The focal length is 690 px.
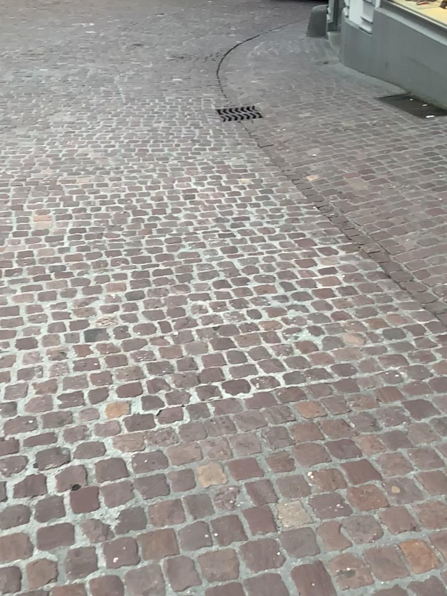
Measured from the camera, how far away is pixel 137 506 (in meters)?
2.01

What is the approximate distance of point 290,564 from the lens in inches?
71.6

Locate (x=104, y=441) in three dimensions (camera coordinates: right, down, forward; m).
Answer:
(-0.39, 0.48, 2.27)

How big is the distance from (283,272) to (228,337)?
2.24ft

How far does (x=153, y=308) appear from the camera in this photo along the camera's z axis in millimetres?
3090

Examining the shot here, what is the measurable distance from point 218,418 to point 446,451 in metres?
0.75

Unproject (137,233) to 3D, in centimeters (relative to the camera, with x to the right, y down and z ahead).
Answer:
(-48, -36, 387)

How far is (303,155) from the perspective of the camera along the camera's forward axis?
5.04 m

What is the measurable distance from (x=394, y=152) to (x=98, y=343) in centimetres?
304

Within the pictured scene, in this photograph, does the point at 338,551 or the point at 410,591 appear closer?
the point at 410,591

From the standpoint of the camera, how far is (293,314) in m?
3.03

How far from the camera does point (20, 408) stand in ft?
7.95

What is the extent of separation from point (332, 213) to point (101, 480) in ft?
8.07

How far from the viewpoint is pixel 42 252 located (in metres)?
3.64

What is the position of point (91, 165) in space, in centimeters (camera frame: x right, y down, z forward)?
(-94, -95, 491)

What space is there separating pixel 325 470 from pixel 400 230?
79.2 inches

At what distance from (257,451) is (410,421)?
54 cm

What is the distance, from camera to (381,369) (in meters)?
2.64

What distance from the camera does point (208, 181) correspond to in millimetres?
4618
